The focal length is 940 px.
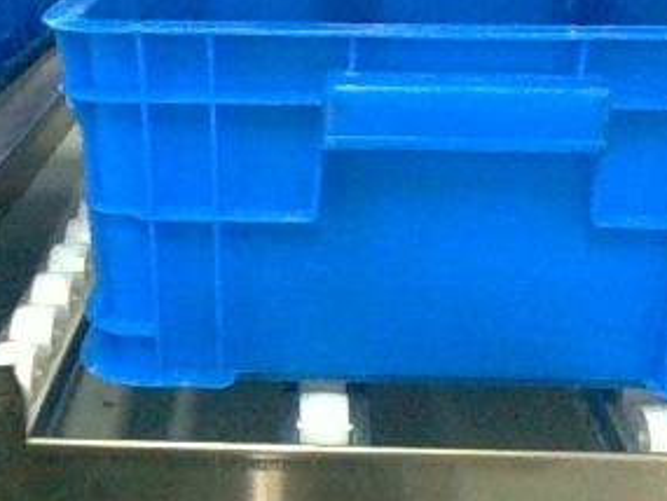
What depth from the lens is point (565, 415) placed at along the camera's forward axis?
0.434 metres

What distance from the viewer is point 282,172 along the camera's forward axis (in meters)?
0.369

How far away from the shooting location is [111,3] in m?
0.415

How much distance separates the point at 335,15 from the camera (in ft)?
2.500

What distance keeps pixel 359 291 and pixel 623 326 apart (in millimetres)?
114

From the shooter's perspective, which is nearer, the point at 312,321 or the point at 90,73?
the point at 90,73

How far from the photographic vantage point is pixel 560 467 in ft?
1.183

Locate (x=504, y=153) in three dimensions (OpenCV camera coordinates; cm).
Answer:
(6.6, -3.8, 36.8)

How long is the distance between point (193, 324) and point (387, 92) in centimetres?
13.5

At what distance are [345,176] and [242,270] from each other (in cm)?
6.0

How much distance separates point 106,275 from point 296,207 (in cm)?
8.8

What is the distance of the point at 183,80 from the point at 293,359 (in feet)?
0.442

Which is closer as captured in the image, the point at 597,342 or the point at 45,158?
the point at 597,342

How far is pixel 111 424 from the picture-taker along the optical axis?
0.428 m

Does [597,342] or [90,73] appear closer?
[90,73]

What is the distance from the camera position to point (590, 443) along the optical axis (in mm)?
427

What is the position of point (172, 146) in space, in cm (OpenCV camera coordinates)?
(-6.3, -4.1, 36.3)

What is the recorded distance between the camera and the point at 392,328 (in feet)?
1.340

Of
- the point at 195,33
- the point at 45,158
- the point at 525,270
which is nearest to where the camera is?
the point at 195,33

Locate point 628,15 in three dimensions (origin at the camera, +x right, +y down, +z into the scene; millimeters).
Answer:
(197, -159, 633)

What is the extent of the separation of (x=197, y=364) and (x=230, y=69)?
13.5 cm

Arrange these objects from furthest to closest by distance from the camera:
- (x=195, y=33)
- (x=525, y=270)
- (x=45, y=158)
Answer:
(x=45, y=158), (x=525, y=270), (x=195, y=33)

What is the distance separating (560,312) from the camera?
16.03 inches
